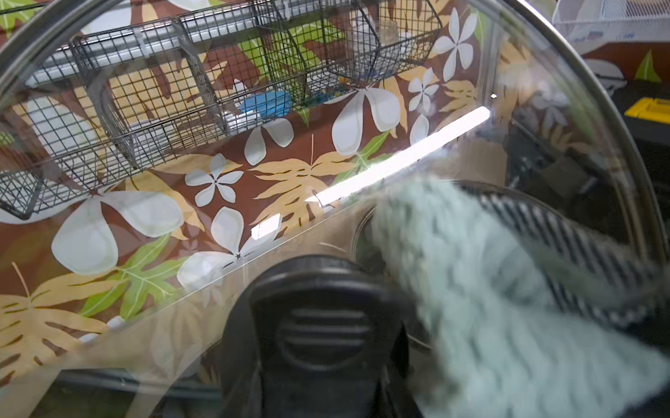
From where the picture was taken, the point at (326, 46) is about 543 millimetres away.
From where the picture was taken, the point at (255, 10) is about 430 millimetres away.
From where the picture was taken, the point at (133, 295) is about 559 millimetres away.
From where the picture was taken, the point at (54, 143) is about 398 millimetres away.
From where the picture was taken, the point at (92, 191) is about 450 millimetres away.
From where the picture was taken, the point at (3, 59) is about 105 millimetres away.
